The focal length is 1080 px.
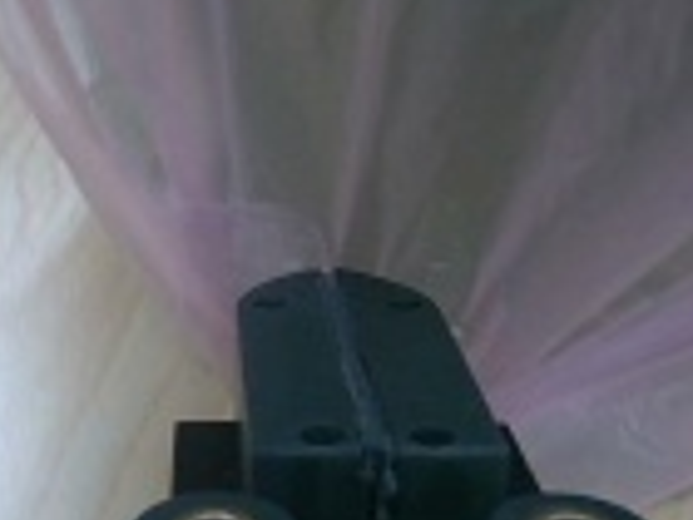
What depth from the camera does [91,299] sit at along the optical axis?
0.20 m

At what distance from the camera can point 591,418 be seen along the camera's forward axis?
16.9cm

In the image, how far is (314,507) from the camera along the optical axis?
3.39 inches

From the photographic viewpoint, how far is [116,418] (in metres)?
0.18

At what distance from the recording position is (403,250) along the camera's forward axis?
0.14 metres

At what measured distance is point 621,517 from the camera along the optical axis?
0.262ft

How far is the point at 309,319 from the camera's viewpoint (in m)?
0.12

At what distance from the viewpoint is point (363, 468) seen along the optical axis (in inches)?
3.39
